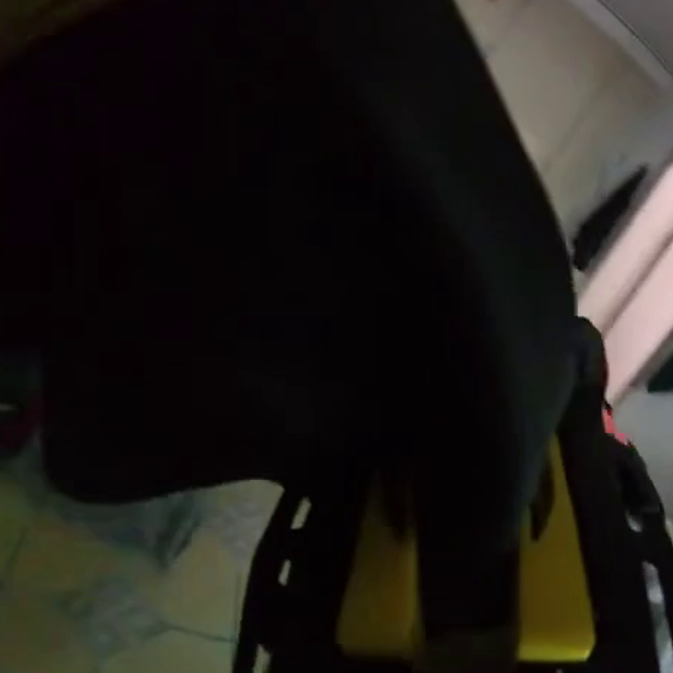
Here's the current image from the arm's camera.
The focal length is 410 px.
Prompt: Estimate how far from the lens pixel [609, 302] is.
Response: 8.7 feet.

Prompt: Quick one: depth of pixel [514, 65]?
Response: 8.7 feet.

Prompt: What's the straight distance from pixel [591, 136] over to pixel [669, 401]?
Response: 7.7 feet.

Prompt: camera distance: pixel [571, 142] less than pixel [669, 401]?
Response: Nope.

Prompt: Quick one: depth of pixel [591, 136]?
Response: 9.1 feet.

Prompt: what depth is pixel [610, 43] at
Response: 8.1 feet.

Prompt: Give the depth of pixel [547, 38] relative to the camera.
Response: 8.3 feet.

